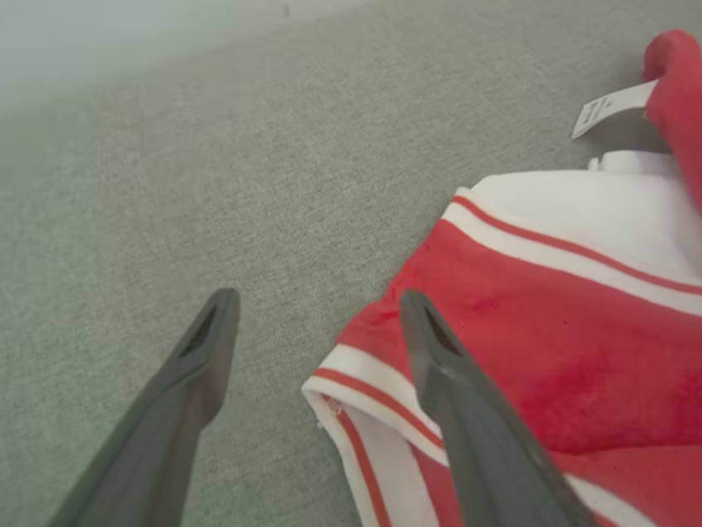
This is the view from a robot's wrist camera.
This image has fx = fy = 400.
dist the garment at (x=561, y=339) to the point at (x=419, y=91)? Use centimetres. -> 13.6
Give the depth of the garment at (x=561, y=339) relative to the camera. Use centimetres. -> 13.7
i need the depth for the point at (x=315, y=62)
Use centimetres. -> 21.7
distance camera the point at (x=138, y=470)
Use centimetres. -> 5.7
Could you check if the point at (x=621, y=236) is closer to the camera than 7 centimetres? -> No
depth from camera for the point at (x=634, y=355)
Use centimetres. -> 13.7
